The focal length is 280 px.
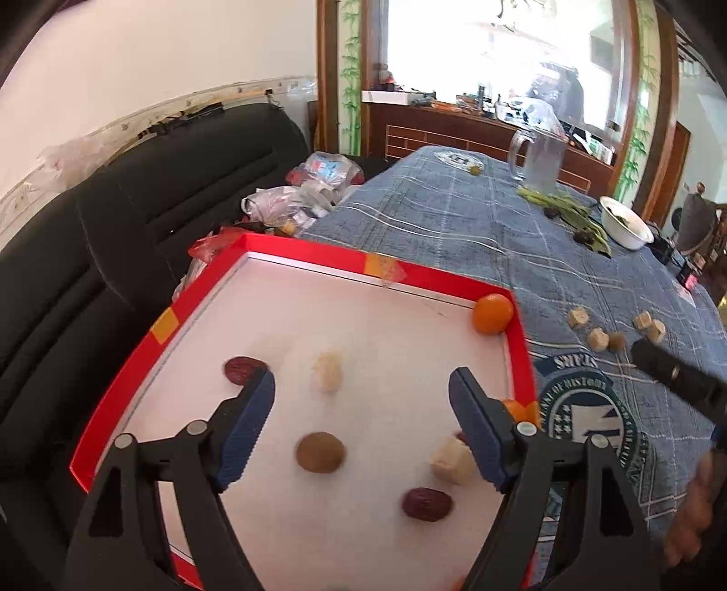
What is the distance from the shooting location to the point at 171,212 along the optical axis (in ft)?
2.16

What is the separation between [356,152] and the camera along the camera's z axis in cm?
139.0

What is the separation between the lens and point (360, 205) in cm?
35.3

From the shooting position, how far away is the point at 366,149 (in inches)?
48.62

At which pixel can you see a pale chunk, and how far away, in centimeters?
[328, 371], 15.9 centimeters

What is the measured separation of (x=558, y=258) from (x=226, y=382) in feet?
1.31

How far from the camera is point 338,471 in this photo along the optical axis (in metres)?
0.13

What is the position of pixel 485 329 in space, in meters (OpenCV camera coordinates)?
(0.100, 0.023, 0.205)

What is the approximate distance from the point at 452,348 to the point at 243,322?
6.34 inches

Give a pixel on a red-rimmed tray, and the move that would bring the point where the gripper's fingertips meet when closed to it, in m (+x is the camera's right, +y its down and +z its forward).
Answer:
(291, 253), offset (-0.063, -0.078, 0.123)

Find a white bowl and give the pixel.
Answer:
(625,223)

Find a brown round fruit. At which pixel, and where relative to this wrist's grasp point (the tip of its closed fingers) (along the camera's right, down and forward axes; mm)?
[321,453], offset (-19, 42, -7)

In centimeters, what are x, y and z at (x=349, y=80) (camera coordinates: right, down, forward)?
(-5.6, -112.8, 111.1)

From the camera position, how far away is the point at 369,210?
34.8 centimetres

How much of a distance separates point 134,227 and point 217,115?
54.8 centimetres

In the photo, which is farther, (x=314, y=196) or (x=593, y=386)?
(x=314, y=196)

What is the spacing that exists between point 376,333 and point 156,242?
2.435 feet

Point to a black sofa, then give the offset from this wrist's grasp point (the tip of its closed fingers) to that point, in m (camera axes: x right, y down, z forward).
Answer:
(137, 205), offset (-0.619, -0.297, 0.430)

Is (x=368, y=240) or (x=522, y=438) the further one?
(x=368, y=240)

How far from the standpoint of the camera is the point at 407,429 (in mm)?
153

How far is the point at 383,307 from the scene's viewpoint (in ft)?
0.74

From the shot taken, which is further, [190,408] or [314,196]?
[314,196]

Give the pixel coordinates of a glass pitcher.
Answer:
(539, 160)
